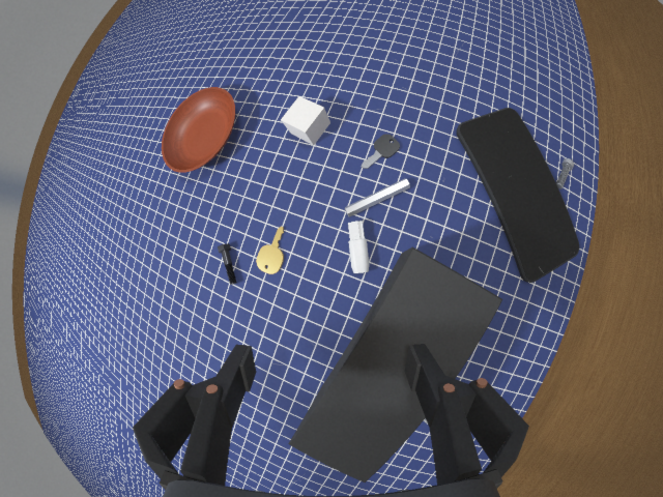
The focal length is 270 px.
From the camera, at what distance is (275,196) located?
0.247 metres

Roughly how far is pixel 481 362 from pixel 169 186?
0.380 meters

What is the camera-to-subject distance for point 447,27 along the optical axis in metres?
0.220

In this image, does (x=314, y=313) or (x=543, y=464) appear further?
(x=543, y=464)

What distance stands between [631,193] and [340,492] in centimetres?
161.5

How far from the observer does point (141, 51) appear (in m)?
0.327

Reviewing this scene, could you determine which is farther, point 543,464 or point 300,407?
point 543,464

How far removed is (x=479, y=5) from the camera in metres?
0.212

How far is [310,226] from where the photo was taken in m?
0.239

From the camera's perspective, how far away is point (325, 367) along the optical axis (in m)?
0.230

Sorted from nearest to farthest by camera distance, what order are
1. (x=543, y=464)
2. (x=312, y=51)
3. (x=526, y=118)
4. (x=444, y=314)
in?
(x=444, y=314) → (x=526, y=118) → (x=312, y=51) → (x=543, y=464)

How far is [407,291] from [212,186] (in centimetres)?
22.8

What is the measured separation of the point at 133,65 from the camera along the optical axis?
32.7 centimetres

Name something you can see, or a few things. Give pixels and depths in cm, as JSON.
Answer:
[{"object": "box", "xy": [377, 363], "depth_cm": 13.0}, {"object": "phone", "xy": [520, 192], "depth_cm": 19.5}, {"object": "cube", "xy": [306, 120], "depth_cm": 21.5}, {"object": "key", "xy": [271, 255], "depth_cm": 24.2}, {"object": "bolt", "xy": [228, 262], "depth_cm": 24.4}, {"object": "plug", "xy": [357, 247], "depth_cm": 21.7}]

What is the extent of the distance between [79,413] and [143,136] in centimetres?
60.6

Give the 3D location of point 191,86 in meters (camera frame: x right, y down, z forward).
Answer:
(-0.189, -0.218, 0.284)

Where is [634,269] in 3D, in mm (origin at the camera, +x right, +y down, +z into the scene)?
(1427, 100, 686)

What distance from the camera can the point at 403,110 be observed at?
0.227m
